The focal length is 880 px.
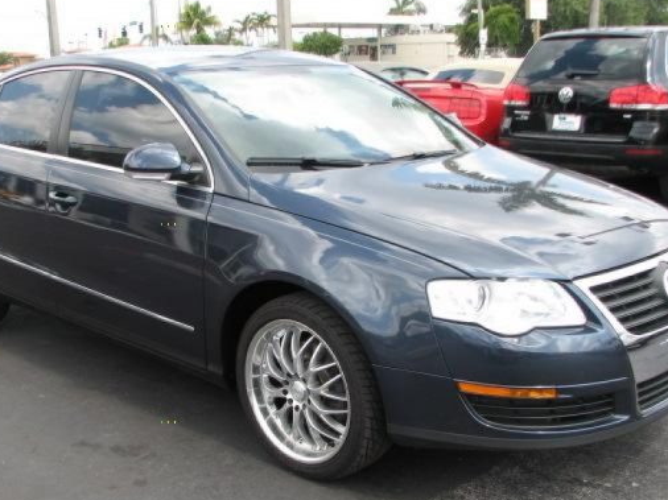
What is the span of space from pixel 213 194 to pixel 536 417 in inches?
61.5

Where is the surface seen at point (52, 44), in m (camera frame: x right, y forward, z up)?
(-7.69, 24.04, 5.62)

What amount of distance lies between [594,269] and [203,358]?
5.34 ft

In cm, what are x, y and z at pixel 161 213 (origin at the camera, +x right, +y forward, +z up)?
(-74, 375, 16)

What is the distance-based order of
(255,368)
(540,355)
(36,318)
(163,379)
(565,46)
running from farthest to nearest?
(565,46) → (36,318) → (163,379) → (255,368) → (540,355)

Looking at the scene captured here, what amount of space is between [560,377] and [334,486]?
99 centimetres

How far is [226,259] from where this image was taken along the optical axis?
348cm

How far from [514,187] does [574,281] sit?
85 cm

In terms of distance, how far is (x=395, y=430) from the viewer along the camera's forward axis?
3.08 metres

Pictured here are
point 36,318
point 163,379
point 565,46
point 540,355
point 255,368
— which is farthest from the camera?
point 565,46

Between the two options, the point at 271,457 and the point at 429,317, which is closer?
the point at 429,317

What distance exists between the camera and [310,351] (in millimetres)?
3348

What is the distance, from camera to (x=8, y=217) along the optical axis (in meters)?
4.62

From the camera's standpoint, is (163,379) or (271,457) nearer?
(271,457)

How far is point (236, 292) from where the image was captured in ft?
11.3

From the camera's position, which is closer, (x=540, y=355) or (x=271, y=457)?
(x=540, y=355)

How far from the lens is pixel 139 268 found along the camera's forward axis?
12.6 feet

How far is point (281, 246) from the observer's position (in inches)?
131

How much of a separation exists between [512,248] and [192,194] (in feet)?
4.51

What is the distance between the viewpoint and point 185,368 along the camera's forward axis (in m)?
3.85

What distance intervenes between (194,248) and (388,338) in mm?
1018

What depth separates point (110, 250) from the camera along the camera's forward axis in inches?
157

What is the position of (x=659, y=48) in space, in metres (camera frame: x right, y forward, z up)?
(3.13, 8.56, 1.94)
